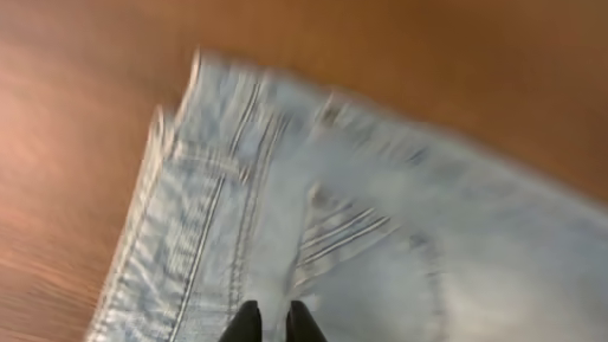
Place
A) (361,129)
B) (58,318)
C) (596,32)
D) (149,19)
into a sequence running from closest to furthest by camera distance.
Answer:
1. (58,318)
2. (149,19)
3. (361,129)
4. (596,32)

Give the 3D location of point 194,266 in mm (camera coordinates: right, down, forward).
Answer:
(-65, 57, 221)

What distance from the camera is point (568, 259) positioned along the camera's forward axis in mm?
353

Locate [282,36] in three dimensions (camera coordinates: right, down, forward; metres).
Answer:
(-0.016, -0.098, 0.281)

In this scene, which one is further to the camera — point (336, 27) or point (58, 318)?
point (336, 27)

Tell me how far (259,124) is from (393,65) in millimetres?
126

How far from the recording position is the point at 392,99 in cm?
30.7

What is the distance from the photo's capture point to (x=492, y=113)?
341 mm

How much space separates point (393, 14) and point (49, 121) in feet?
0.860

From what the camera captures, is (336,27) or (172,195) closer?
(172,195)

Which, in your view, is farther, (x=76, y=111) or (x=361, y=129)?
(x=361, y=129)

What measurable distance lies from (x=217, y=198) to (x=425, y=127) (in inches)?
7.04

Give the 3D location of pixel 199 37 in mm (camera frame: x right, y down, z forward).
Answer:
(-72, -91, 260)

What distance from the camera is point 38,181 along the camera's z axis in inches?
8.51

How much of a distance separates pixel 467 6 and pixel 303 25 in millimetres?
156

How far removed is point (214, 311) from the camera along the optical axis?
0.725ft

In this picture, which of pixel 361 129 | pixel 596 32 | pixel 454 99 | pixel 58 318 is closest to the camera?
pixel 58 318

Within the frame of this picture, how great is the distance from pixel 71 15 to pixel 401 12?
0.795ft

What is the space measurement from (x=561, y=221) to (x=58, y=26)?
1.390ft

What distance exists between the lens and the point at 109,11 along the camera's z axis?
9.50 inches

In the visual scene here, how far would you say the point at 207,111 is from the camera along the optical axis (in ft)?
0.806

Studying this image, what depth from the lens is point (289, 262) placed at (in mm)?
242

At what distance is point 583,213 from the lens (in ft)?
1.199
